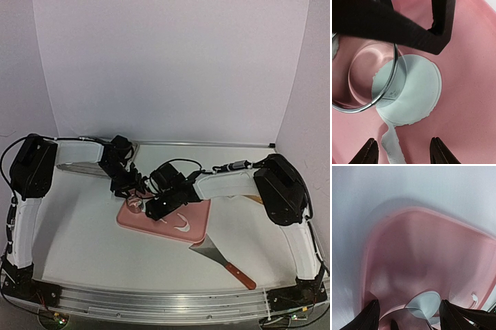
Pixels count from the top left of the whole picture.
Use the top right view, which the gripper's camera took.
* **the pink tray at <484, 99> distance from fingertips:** 7cm
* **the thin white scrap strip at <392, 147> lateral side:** Left
